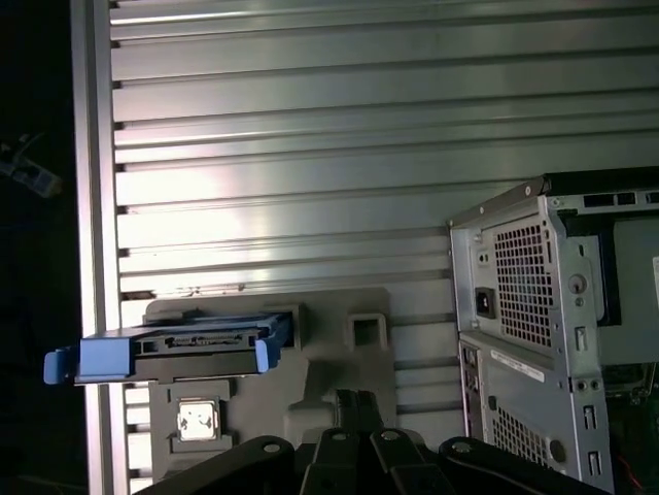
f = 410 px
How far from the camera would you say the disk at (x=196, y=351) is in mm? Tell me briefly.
Somewhere near 215mm.
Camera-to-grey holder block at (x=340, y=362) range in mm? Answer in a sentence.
It's 363mm away.
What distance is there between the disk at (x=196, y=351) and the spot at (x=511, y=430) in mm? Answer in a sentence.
It's about 207mm.
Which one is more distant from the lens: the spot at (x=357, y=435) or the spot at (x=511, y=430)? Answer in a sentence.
My answer is the spot at (x=511, y=430).
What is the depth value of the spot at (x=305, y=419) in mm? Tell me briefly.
Somewhere near 222mm.
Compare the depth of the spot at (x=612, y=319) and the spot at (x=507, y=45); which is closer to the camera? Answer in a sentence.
The spot at (x=612, y=319) is closer to the camera.
